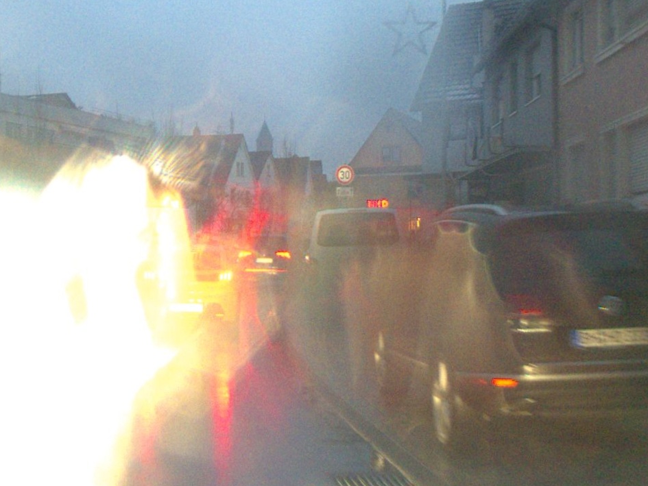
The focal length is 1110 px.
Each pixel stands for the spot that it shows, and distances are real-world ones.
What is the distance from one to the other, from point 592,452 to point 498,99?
91.6ft

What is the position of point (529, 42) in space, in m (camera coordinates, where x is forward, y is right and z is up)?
(29.90, 5.37, 5.03)

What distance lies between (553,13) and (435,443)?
2008 cm

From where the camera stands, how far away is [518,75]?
32178mm

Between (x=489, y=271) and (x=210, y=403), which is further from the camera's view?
(x=210, y=403)

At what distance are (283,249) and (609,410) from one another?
26616 mm

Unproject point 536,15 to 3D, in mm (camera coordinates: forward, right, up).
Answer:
(28679, 5329, 5491)

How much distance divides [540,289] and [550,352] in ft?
1.32

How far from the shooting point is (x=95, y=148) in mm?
78033

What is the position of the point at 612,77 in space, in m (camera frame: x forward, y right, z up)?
(22.78, 5.70, 3.14)

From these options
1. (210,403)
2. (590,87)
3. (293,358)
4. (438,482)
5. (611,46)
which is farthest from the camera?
(590,87)

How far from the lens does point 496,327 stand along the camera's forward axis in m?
7.60

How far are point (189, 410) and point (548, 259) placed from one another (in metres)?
10.8

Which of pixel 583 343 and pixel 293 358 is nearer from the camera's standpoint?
pixel 583 343

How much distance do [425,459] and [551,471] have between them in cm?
93

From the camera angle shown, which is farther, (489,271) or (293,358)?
(293,358)

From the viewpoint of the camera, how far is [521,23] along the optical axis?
28658 millimetres

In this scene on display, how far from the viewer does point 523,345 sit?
24.4ft

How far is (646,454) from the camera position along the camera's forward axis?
780cm

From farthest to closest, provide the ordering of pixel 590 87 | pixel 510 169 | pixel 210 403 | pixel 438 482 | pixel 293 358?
1. pixel 510 169
2. pixel 590 87
3. pixel 210 403
4. pixel 293 358
5. pixel 438 482

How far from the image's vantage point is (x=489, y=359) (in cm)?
756

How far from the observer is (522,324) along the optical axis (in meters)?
7.48

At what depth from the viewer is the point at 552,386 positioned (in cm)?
737
